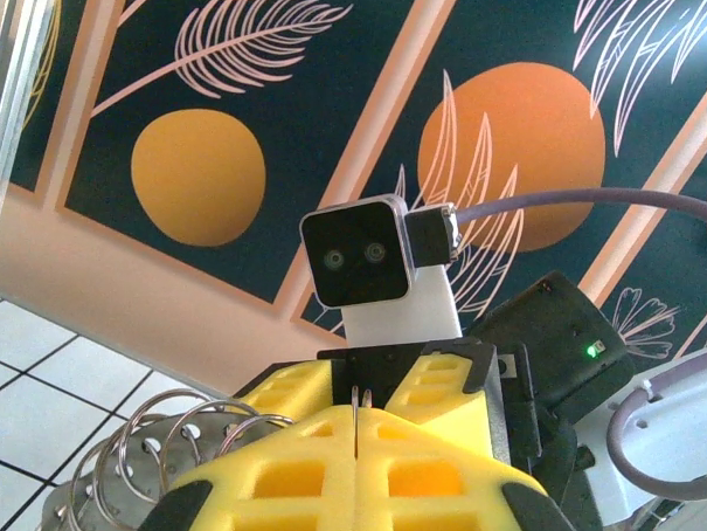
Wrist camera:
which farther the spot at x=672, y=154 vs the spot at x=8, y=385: The spot at x=672, y=154
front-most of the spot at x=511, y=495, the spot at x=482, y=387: The spot at x=511, y=495
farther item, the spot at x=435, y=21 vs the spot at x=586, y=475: The spot at x=435, y=21
